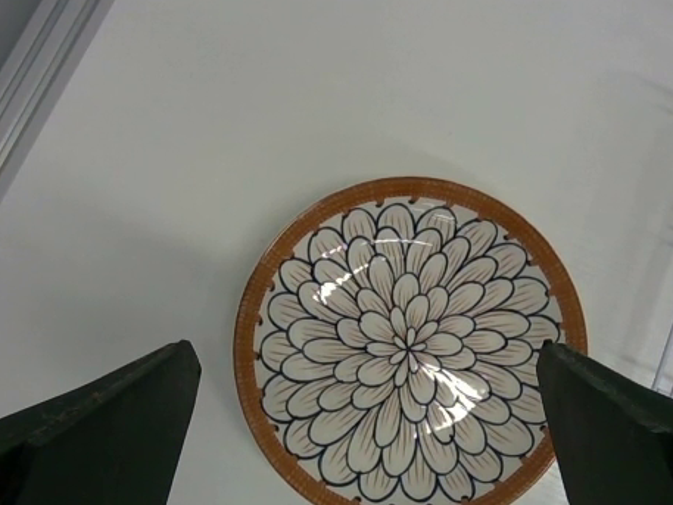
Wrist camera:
> Need to know the nearer one: the surface at [37, 454] or the surface at [435, 279].
(A) the surface at [37, 454]
(B) the surface at [435, 279]
A
> depth from camera for the surface at [81, 140]
(A) 4.9in
(B) 8.6in
(C) 15.2in
(D) 26.7in
C
> Is the surface at [370, 448] set back farther from the camera than the surface at [12, 436]?
(A) Yes
(B) No
A
> Where along the depth axis is the surface at [46, 420], counting from the camera?
(A) 1.9in
(B) 7.6in
(C) 15.1in
(D) 3.8in
D
> From the camera, how far is the surface at [248, 19]?
(A) 15.7in
(B) 8.4in
(C) 29.2in
A
> I want to know how far the surface at [46, 420] is from the surface at [81, 140].
(A) 24.4in
(B) 12.8in
B
